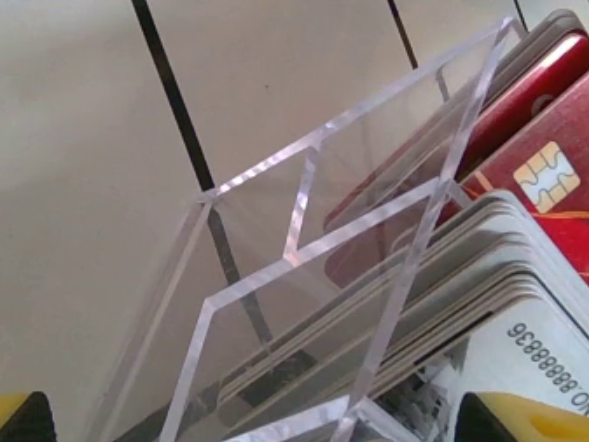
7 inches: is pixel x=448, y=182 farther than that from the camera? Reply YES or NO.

NO

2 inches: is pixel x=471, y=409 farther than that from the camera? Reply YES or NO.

YES

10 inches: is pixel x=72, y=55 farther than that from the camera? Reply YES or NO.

NO

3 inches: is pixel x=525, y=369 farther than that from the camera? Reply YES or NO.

YES

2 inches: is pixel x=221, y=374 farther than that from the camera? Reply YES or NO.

YES

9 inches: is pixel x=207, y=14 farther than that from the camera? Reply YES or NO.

NO

